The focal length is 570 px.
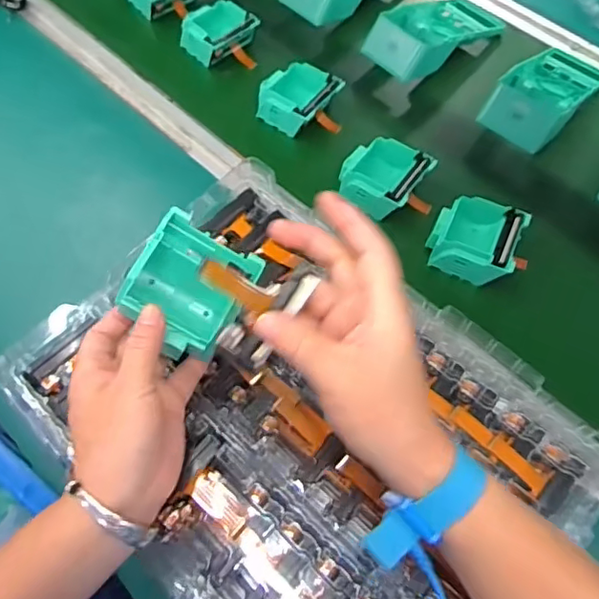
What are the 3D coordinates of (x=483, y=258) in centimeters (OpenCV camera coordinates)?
(17.0, -3.8, 52.5)

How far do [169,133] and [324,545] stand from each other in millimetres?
471

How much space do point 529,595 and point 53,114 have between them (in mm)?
657

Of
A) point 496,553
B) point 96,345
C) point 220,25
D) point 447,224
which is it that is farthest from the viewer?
point 220,25

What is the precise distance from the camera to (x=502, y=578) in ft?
1.04

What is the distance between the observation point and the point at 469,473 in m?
0.30

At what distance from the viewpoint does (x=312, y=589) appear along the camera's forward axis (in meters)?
0.37

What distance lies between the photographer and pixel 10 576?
29.7 cm

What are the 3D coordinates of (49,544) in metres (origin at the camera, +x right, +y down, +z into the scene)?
(-0.132, 0.129, 0.303)

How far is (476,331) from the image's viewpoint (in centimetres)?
44.0

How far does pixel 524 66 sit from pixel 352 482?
0.54 metres

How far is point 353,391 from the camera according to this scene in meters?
0.29

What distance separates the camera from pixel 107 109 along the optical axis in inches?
26.21

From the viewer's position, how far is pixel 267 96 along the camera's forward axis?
0.65 meters

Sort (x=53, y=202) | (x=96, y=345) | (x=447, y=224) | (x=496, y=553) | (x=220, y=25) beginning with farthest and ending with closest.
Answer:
(x=220, y=25), (x=53, y=202), (x=447, y=224), (x=96, y=345), (x=496, y=553)

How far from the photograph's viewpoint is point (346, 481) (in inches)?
15.91

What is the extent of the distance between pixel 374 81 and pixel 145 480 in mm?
560

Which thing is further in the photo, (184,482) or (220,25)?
(220,25)

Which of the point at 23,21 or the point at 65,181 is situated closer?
the point at 65,181

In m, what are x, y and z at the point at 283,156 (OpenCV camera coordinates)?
(-0.020, -0.174, 0.696)

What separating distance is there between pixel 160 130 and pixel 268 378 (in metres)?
0.36

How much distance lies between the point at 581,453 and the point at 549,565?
0.12m
